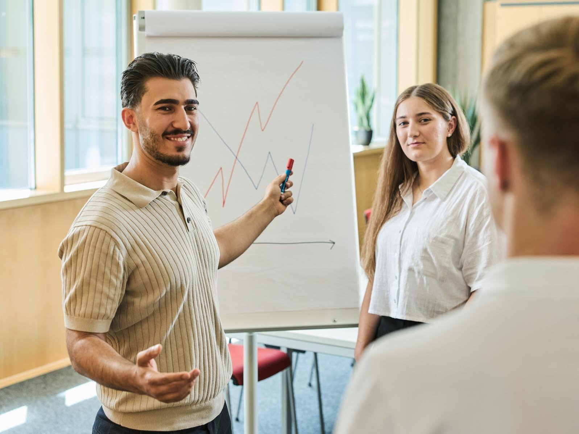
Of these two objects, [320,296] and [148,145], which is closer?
[148,145]

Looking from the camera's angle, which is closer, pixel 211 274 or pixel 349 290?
pixel 211 274

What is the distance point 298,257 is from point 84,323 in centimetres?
107

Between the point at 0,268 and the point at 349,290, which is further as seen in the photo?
the point at 0,268

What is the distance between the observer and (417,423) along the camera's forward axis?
0.58 metres

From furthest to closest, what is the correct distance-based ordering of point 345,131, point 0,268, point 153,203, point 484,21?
point 484,21 → point 0,268 → point 345,131 → point 153,203

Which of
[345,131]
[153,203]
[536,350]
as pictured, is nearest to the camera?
[536,350]

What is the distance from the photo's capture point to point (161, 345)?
4.99 ft

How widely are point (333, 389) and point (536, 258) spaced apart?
3.36 metres

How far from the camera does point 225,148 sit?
2.34 meters

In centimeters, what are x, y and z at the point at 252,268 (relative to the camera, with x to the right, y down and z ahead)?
(-14, 20, 232)

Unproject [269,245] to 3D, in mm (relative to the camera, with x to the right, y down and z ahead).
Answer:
(-74, 109, 2338)

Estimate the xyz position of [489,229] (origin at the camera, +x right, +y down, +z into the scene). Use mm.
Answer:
(662, 40, 2045)

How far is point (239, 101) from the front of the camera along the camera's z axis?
237 centimetres

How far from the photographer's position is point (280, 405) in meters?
3.51

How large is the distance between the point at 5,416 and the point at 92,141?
1942 millimetres

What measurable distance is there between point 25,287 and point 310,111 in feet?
7.77

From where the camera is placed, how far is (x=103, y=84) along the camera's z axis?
14.4 ft

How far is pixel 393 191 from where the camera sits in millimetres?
2389

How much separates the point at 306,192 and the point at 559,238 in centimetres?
178

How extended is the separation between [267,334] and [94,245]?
1586 millimetres

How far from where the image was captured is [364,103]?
641cm

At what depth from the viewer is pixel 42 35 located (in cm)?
388
